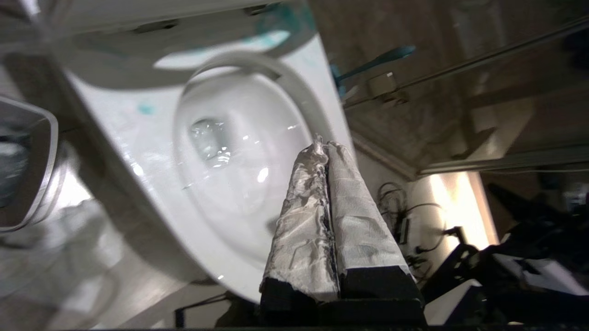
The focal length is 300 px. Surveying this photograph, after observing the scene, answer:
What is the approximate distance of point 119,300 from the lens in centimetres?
57.5

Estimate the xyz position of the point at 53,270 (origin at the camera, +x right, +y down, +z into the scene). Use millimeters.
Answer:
(-405, 169, 494)

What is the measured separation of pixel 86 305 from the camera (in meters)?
0.537

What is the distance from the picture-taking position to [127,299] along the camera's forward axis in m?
0.585

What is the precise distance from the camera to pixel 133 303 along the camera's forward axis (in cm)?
59.3

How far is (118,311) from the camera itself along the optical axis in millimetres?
574

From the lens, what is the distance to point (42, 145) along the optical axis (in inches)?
15.68

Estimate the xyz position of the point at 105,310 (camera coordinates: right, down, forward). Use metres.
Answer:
(-0.358, 0.265, 0.555)

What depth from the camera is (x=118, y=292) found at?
570mm

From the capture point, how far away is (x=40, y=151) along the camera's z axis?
39.7cm

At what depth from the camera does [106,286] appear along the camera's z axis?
553 mm
